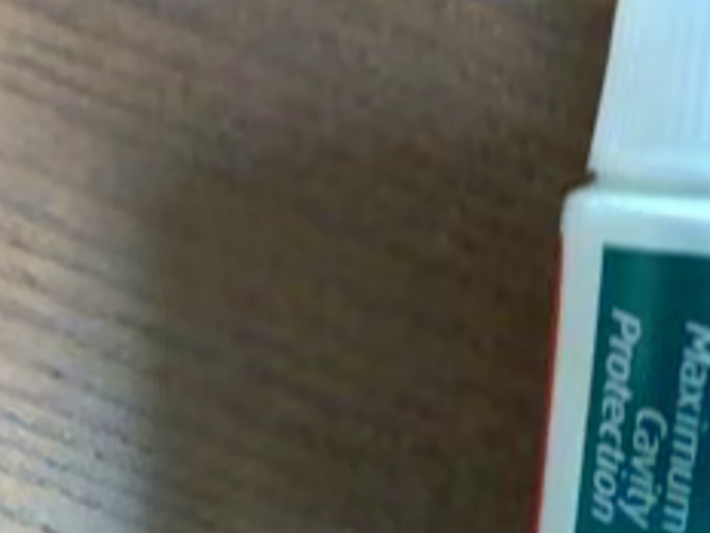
Measured from the camera, the spot at pixel (426, 503) sits behind the spot at pixel (662, 1) by 2.1 centimetres.
The camera sees the spot at pixel (44, 81) at a depth of 10.6 centimetres.
In camera coordinates, the spot at pixel (231, 283) has a depth of 10.4 centimetres.
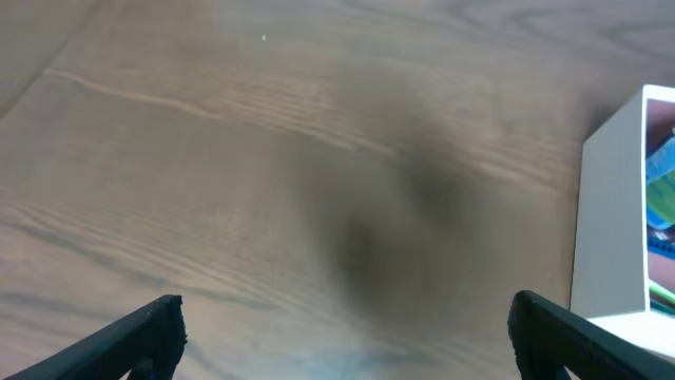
The camera sees the spot at pixel (268, 250) at a depth of 33.5 centimetres.
In camera coordinates, the spot at pixel (273, 273) has a depth of 32.6 centimetres.
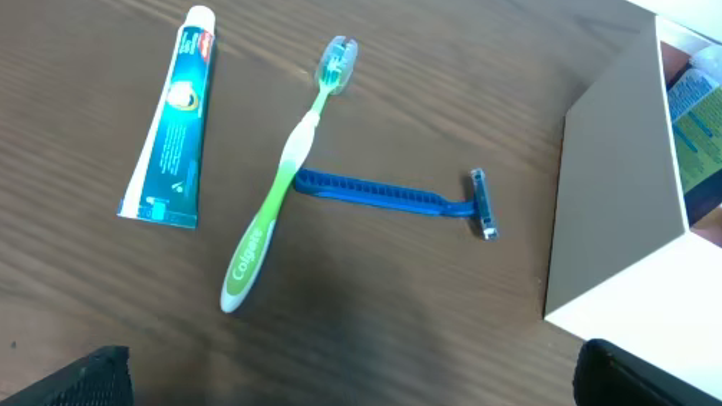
The camera sees the spot at pixel (623, 118) at a depth of 27.2 centimetres.
In camera coordinates, the spot at pixel (543, 172) has a depth of 32.2 centimetres.
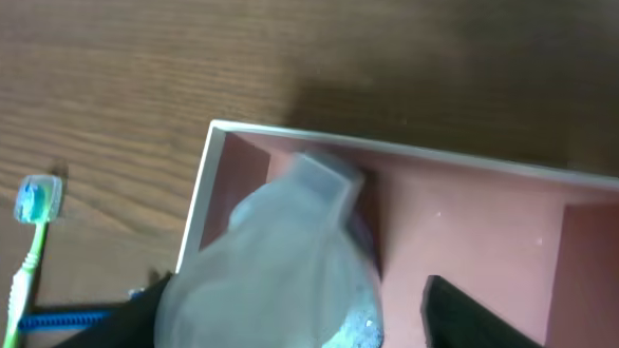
The camera sees the spot at pixel (233, 44) at a depth of 25.4 centimetres.
In camera coordinates, the spot at pixel (188, 142) has a depth of 25.3 centimetres.
